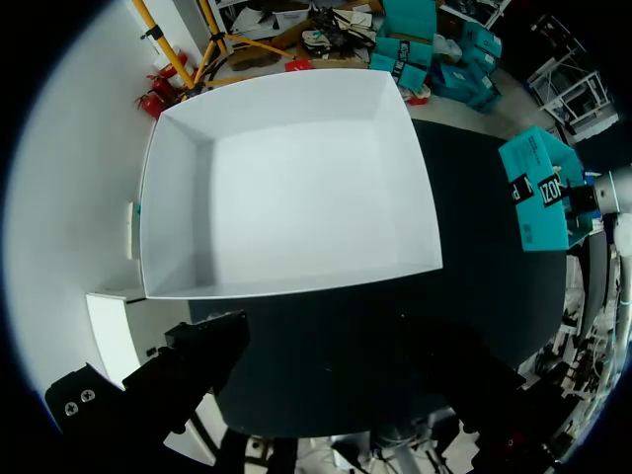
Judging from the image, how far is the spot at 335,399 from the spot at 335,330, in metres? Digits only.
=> 0.160
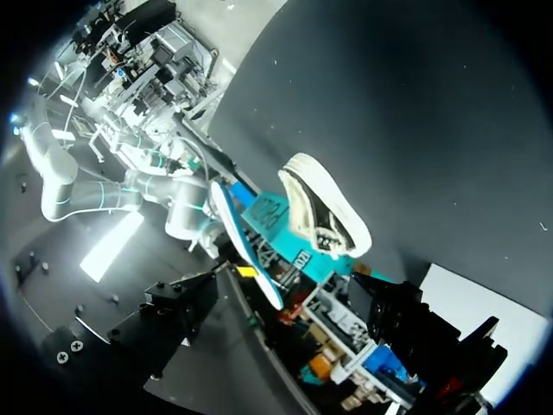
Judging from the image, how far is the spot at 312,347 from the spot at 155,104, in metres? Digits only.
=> 4.840
